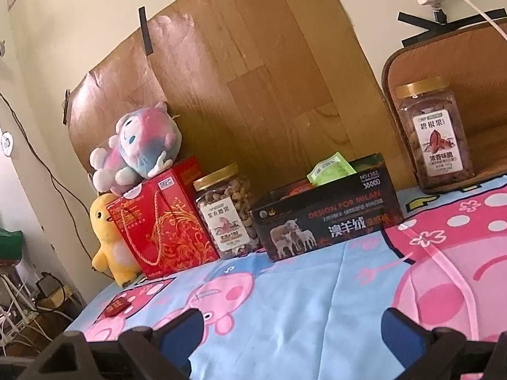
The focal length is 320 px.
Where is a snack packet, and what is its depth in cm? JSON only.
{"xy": [336, 167], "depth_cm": 46.8}
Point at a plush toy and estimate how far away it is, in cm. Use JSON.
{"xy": [149, 136], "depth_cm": 52.5}
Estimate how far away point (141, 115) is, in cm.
54.0
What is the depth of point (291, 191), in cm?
51.0
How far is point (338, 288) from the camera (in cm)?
31.8
